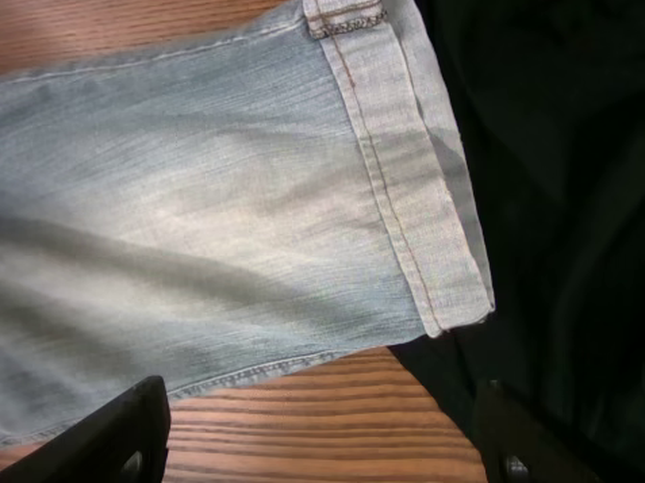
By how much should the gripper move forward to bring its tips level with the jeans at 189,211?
6.4in
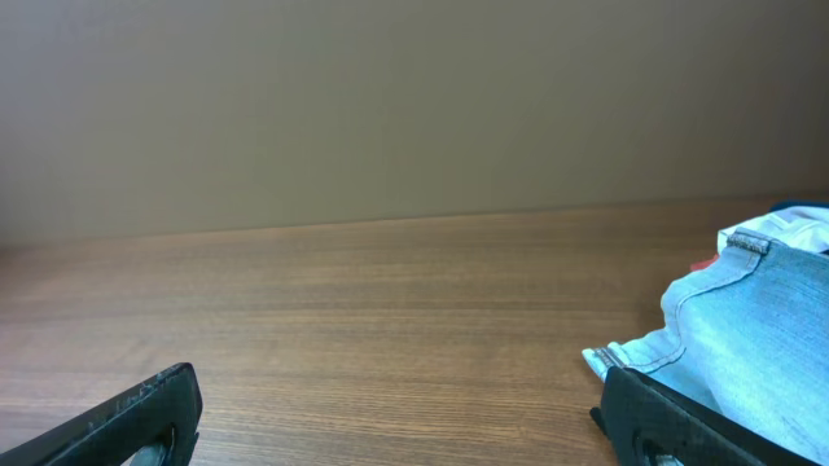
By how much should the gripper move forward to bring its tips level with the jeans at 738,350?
5.7in
